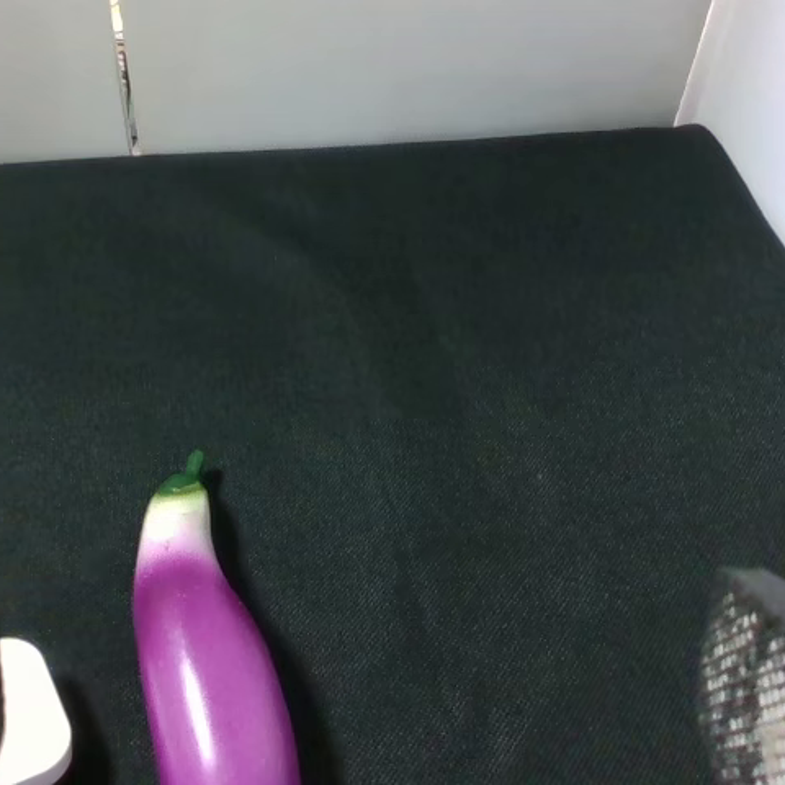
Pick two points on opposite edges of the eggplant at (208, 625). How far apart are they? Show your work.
True span ≈ 4.6 cm
Edge pixels: (136, 641), (251, 617)
Span in the image = √((251 - 136)² + (641 - 617)²) = 117 px
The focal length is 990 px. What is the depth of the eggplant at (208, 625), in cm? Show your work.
Distance = focal length · true span / span in the image = 990 · 4.6 / 117 = 38.9 cm
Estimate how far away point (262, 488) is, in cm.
47.8
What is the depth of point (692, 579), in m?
0.450
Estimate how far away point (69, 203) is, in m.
0.627
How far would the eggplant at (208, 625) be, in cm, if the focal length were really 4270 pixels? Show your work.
Distance = focal length · true span / span in the image = 4270 · 4.6 / 117 = 167.9 cm
